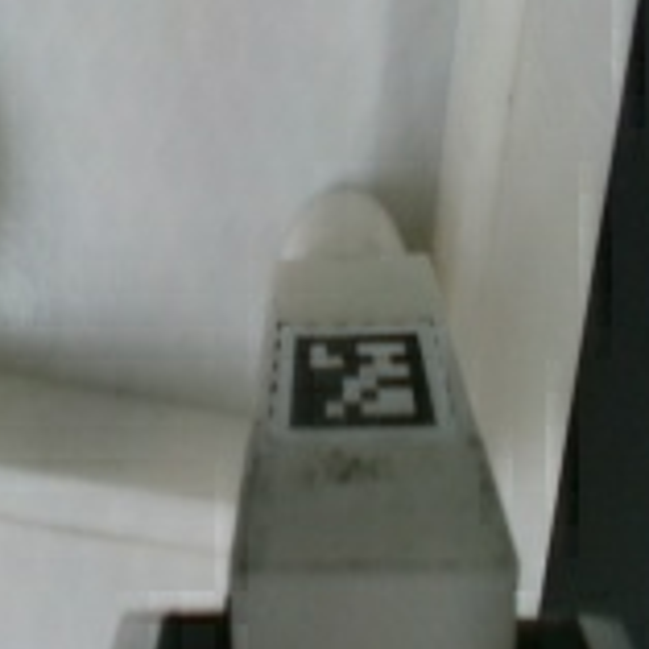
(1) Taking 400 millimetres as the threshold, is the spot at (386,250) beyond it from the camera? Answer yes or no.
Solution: No.
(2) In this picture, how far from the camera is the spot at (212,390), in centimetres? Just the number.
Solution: 16
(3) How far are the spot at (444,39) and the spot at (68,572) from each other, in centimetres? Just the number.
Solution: 10
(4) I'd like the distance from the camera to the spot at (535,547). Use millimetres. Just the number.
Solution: 143
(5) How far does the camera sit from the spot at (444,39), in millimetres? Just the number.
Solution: 147
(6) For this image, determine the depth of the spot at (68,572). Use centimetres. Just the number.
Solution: 14
